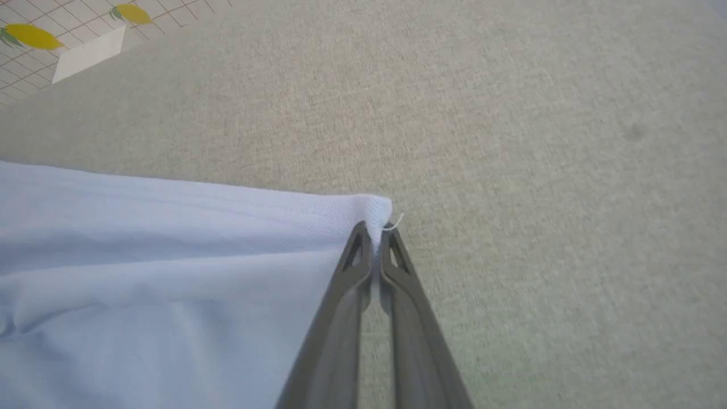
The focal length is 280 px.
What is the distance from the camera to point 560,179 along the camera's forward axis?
13.6cm

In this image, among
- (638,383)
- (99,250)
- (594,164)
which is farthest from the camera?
(99,250)

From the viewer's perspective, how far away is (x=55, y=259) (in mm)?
160

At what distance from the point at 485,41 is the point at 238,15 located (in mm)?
196

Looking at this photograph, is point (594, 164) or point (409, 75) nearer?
point (594, 164)

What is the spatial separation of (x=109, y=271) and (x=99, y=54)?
80.6 cm

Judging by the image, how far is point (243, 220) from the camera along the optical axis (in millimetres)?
145

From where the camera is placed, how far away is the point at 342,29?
194 millimetres

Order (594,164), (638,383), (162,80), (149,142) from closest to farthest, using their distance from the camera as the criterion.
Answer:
1. (638,383)
2. (594,164)
3. (149,142)
4. (162,80)

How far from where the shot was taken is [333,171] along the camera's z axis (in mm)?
152

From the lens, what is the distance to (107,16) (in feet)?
2.06

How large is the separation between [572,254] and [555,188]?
0.106ft

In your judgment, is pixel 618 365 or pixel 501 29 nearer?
pixel 618 365

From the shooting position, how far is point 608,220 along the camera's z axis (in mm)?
127

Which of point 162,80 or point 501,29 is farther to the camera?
point 162,80

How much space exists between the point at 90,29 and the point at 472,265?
997 millimetres

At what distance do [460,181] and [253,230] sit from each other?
0.355 ft

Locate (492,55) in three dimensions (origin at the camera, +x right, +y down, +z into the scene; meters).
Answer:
(0.078, -0.090, 0.166)

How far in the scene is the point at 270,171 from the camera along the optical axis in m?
0.16

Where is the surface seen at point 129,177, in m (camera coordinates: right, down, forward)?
(-0.151, -0.017, 0.176)

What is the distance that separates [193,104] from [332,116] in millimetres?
105

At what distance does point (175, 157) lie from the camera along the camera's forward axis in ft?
0.58

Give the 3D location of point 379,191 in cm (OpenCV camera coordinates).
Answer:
(0.8, -0.7, 14.4)
